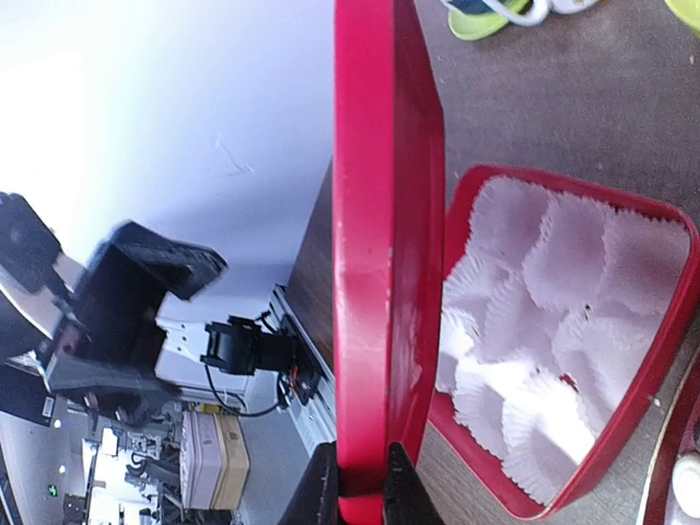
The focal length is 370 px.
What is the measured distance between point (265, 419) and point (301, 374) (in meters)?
0.20

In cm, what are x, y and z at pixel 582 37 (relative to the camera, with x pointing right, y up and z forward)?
(20.1, 19.7, 24.5)

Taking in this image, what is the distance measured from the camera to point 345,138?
6.3 cm

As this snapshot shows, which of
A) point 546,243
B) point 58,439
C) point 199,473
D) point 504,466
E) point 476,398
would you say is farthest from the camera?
point 58,439

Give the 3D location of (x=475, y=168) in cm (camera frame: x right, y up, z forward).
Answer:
(9.1, 6.9, 26.7)

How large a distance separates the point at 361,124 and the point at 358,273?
27mm

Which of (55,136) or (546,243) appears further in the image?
(55,136)

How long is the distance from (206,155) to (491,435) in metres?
0.64

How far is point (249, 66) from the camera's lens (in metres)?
0.62

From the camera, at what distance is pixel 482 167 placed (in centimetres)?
26.4

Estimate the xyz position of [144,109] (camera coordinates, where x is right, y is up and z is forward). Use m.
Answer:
(-0.386, 0.275, 0.567)

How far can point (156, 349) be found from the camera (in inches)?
8.37

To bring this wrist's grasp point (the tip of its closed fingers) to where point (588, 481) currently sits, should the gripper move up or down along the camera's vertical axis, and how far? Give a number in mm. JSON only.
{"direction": "down", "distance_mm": 70}

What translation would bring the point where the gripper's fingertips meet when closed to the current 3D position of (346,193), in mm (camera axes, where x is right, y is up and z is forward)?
(-3, 66, -27)

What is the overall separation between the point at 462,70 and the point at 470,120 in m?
0.08

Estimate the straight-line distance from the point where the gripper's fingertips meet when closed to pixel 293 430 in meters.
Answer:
0.51

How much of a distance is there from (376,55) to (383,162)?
2.0 cm

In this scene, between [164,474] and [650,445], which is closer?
[650,445]

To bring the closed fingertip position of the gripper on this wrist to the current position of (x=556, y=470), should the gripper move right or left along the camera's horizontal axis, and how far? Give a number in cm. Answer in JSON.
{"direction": "right", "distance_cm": 12.1}

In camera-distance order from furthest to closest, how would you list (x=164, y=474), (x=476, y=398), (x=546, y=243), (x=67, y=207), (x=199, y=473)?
(x=164, y=474) > (x=199, y=473) > (x=67, y=207) > (x=476, y=398) > (x=546, y=243)

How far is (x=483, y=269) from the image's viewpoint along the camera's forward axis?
0.892 feet

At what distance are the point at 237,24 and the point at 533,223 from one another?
64.8 centimetres

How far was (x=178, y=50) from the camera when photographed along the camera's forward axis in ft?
1.83

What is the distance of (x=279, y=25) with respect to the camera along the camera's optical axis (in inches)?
24.27

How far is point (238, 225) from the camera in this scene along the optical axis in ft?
2.31

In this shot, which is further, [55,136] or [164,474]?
[164,474]

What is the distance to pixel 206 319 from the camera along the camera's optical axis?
2.425 ft
